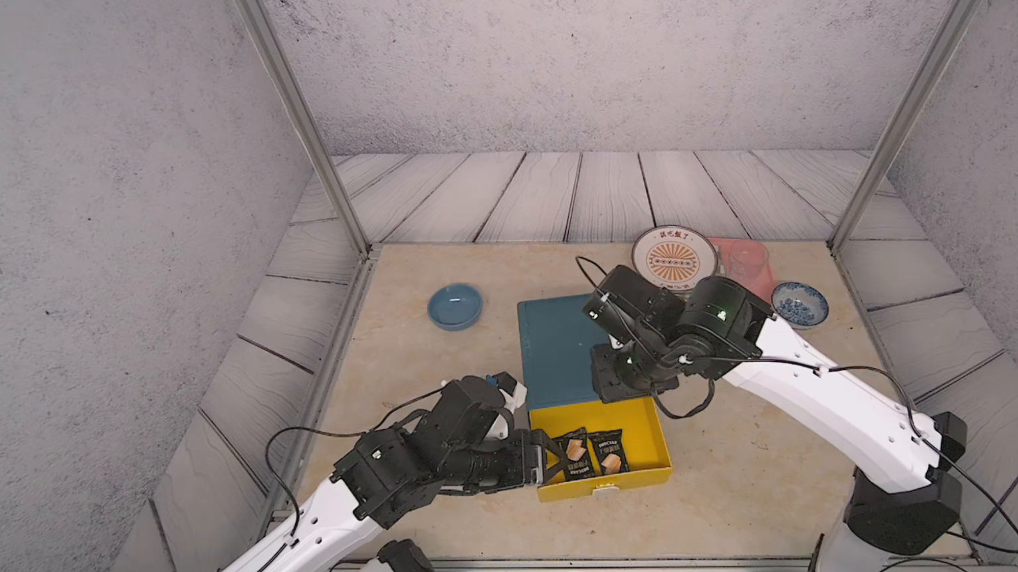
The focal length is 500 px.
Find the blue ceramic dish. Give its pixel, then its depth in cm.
(456, 306), 110.2 cm
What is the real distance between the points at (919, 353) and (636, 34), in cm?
81.8
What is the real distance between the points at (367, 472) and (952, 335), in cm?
98.2
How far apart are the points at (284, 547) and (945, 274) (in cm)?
107.3
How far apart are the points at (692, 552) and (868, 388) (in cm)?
49.3
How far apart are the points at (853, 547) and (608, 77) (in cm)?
82.9
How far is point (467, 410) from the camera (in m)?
0.52
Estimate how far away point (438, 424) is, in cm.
53.3
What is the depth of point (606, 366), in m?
0.59
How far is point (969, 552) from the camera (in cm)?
81.1
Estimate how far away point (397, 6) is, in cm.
85.9
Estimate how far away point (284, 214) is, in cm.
95.7
